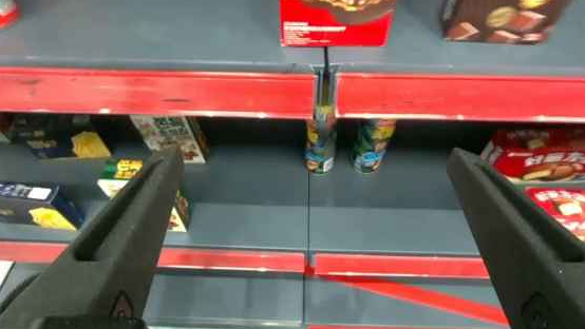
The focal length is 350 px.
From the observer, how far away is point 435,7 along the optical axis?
36.1cm

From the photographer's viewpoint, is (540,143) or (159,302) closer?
(540,143)

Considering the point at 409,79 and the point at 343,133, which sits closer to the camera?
the point at 409,79

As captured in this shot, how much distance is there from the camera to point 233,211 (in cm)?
65.2

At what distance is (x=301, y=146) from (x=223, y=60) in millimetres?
447

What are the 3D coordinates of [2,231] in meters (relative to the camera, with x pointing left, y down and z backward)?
(0.544, 0.126, -0.640)

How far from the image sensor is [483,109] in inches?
12.68

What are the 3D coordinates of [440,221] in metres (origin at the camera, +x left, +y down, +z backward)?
(-0.281, 0.109, -0.632)

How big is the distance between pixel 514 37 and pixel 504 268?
309mm

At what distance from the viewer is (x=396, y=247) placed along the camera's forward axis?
0.604m

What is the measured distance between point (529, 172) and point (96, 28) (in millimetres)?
732

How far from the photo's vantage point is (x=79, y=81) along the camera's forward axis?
1.007 ft

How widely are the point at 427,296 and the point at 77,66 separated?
0.915 meters

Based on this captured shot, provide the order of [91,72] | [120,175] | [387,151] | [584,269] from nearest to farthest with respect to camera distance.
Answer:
[584,269] < [91,72] < [120,175] < [387,151]

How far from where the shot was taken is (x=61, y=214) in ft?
1.984

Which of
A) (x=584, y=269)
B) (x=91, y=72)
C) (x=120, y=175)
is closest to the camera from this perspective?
(x=584, y=269)

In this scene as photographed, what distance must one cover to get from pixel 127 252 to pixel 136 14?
1.128 ft

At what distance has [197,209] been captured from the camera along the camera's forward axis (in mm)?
658

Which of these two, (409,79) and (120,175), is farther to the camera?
(120,175)

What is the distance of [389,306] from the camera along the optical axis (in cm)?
88.1

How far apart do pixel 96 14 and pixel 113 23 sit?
28mm

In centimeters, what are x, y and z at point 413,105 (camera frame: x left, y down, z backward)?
(-11.6, -5.5, -32.3)

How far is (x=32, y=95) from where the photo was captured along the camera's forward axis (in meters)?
0.316
